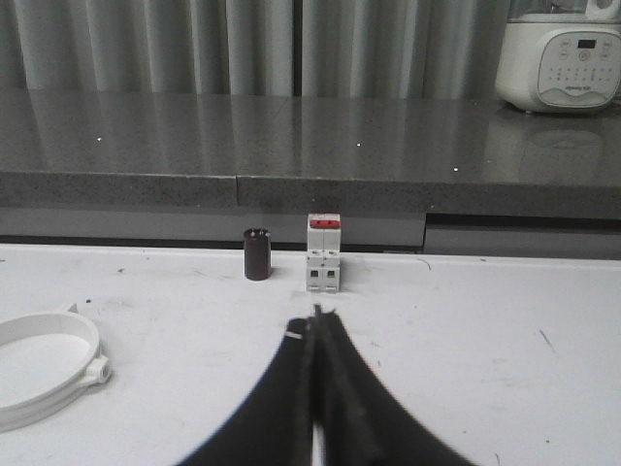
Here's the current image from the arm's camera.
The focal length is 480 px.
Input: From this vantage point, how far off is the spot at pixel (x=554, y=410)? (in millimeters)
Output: 359 millimeters
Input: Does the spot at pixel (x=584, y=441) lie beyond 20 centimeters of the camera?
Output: yes
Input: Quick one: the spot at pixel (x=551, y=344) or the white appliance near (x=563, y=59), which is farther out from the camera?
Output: the white appliance near (x=563, y=59)
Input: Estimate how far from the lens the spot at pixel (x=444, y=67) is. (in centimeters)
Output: 110.6 centimeters
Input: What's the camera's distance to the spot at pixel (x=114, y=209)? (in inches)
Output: 23.3 inches
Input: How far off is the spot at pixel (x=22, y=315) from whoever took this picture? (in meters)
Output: 0.433 meters
